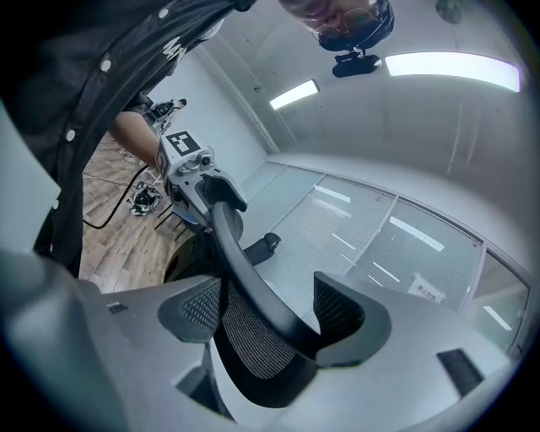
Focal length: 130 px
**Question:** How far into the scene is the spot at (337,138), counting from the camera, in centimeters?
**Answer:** Depth: 232.6 cm.

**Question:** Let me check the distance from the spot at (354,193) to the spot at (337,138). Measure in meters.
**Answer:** It's about 1.662 m.

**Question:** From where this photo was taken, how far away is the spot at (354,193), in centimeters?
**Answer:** It's roughly 142.3 cm from the lens.

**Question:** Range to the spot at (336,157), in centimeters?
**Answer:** Around 201.0 cm.

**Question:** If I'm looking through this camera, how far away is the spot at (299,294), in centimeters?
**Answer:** Roughly 110.5 cm.

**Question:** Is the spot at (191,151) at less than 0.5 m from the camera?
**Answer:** yes

